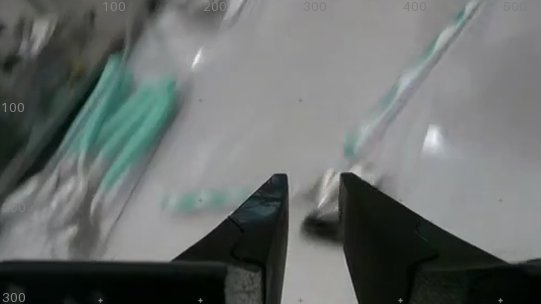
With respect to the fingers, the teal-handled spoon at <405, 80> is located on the right.
